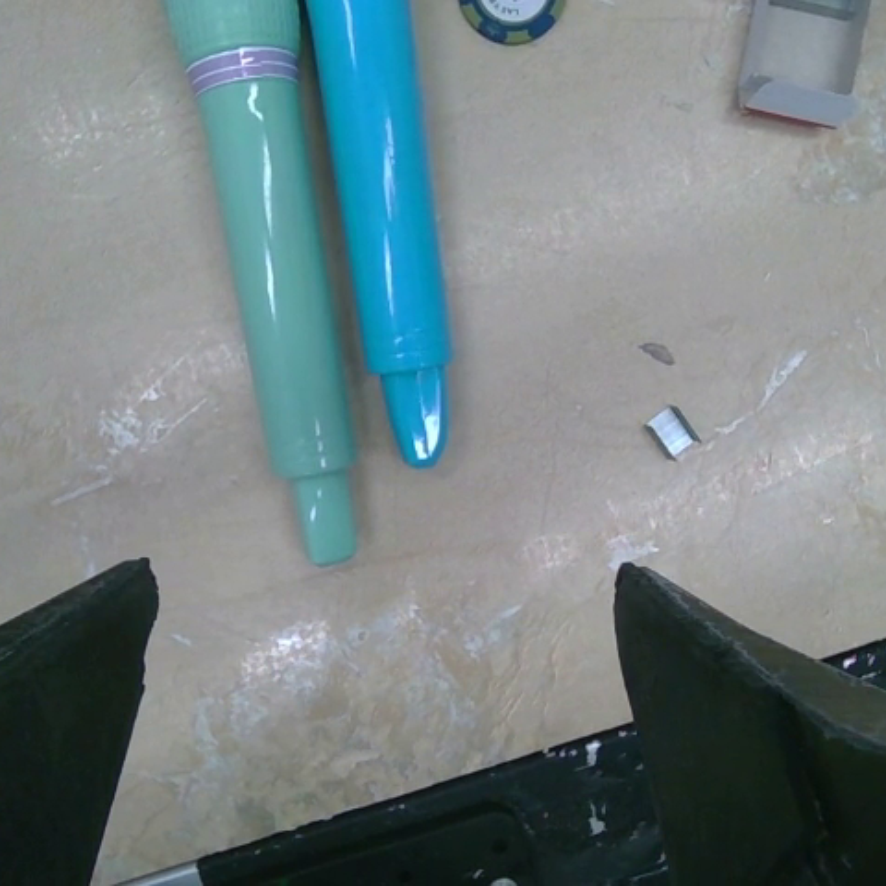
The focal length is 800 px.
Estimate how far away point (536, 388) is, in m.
0.304
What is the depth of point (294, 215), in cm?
26.3
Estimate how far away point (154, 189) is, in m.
0.291
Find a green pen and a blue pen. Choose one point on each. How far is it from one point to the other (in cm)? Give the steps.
Green pen: at (239, 78), depth ≈ 25.1 cm
Blue pen: at (364, 37), depth ≈ 25.4 cm
Offset in the image plane ≈ 4.2 cm
Depth offset = 25.4 - 25.1 = 0.3 cm
Distance = √(offset in the image plane² + depth offset²) = √(4.2² + 0.3²) = 4.2 cm
